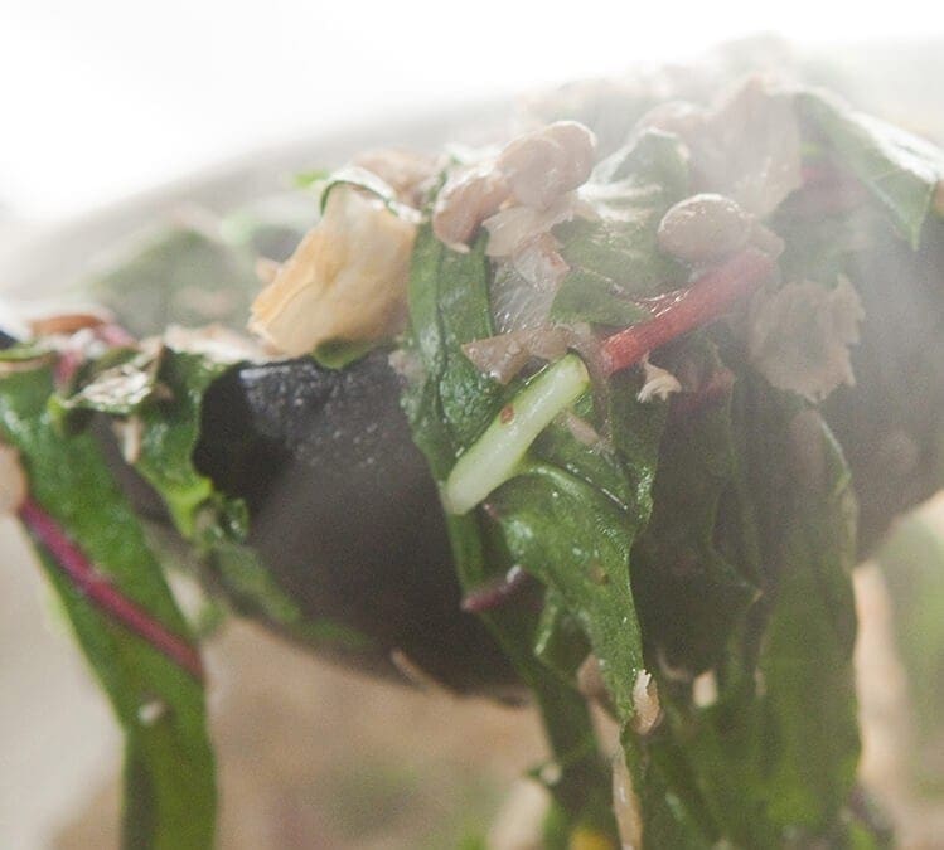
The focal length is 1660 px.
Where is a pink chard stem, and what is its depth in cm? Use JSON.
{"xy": [106, 589], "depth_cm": 22.0}
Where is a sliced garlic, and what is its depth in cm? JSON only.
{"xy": [339, 278], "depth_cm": 18.3}
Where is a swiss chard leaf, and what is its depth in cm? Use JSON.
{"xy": [474, 535], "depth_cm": 19.4}
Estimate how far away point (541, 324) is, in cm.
17.0
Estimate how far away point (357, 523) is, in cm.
20.2
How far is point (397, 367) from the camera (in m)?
0.185
